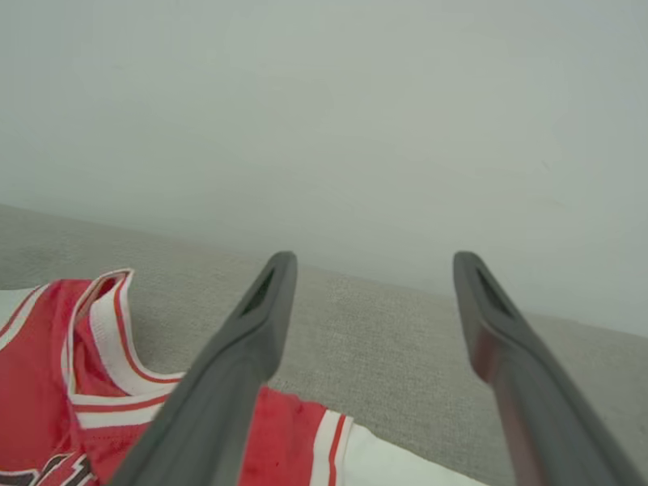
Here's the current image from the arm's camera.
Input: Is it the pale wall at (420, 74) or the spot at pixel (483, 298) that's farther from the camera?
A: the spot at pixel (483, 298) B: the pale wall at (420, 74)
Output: B: the pale wall at (420, 74)
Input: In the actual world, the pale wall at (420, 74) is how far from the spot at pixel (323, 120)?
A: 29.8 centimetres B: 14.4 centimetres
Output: B: 14.4 centimetres
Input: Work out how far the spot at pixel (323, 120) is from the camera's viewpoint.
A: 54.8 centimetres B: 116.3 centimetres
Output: A: 54.8 centimetres
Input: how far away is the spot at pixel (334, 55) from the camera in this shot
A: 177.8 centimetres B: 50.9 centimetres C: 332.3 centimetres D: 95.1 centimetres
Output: B: 50.9 centimetres
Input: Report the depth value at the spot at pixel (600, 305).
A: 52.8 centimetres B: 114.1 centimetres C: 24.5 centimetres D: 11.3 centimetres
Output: A: 52.8 centimetres
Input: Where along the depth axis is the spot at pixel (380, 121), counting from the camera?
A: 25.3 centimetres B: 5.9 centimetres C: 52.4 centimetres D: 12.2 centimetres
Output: C: 52.4 centimetres
